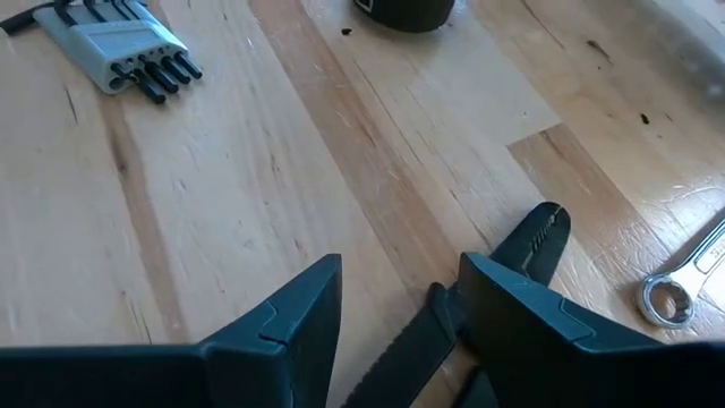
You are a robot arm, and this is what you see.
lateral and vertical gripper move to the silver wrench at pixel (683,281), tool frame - right by 13.2 cm, then down by 3.5 cm
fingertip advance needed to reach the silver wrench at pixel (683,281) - 4.6 cm
